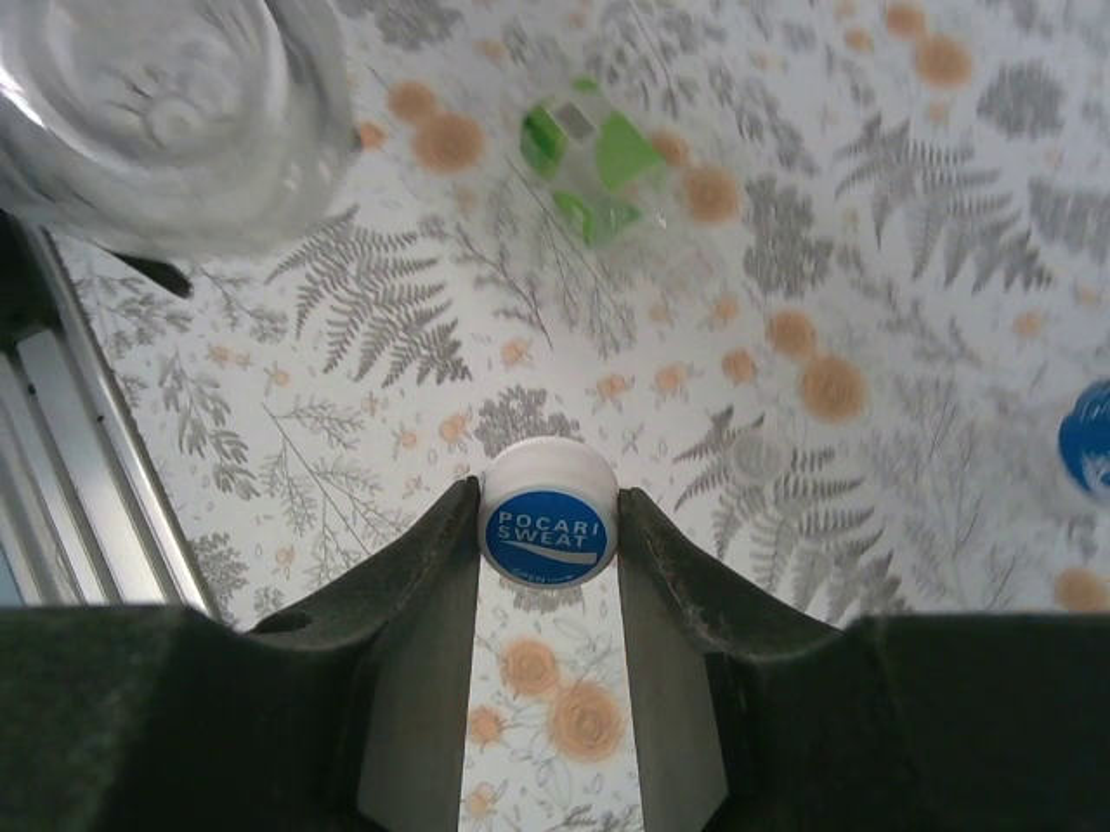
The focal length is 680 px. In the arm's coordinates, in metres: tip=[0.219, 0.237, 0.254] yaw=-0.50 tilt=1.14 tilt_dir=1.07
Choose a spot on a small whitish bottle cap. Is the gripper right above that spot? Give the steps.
Small whitish bottle cap: at (548, 486)
Spot straight below the gripper: (550, 500)
Offset right in the picture ≈ 0.000 m
Offset up in the picture ≈ 0.000 m
Picture right, in the arm's axes = (cos(yaw), sin(yaw)) = (cos(-0.50), sin(-0.50)) = (0.878, -0.479)
Picture up, in the arm's axes = (-sin(yaw), cos(yaw)) = (0.479, 0.878)
Move = offset right * picture right + offset up * picture up = 0.000 * (0.878, -0.479) + 0.000 * (0.479, 0.878) = (0.000, 0.000) m
New position = tip + move = (0.219, 0.237) + (0.000, 0.000) = (0.219, 0.237) m
Distance to move = sqrt(0.000^2 + 0.000^2) = 0.000 m
Lined up (within 0.02 m)? 0.000 < 0.02, so yes
